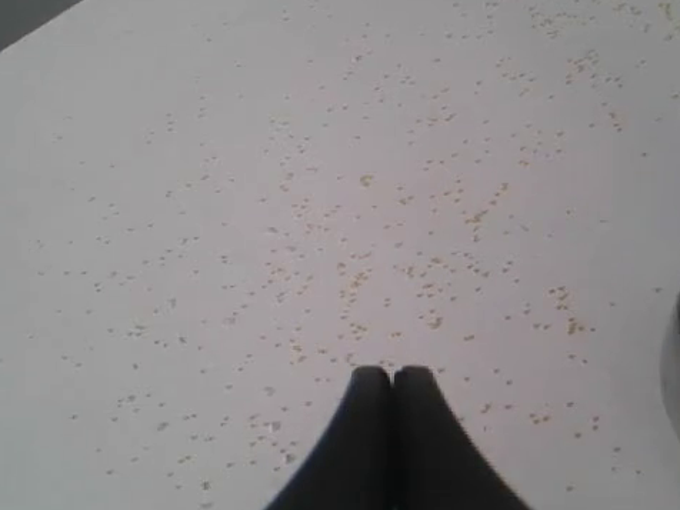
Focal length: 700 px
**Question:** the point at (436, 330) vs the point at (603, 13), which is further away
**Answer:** The point at (603, 13)

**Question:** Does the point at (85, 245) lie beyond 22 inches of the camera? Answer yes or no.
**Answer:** No

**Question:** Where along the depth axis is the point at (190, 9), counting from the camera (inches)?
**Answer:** 17.7 inches

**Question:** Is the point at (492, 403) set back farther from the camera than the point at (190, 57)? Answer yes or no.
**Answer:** No

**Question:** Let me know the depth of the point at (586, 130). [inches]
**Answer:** 12.0 inches

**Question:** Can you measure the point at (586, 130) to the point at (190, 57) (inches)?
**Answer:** 9.5 inches

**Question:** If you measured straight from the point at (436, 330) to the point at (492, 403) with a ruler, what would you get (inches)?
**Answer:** 1.5 inches

